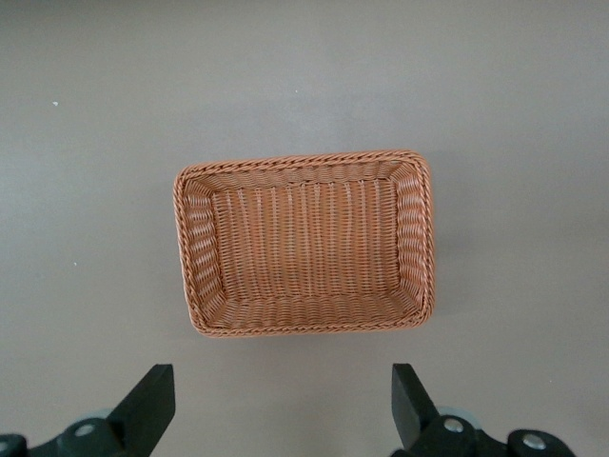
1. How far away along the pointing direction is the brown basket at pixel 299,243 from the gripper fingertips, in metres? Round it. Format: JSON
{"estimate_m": 0.39}
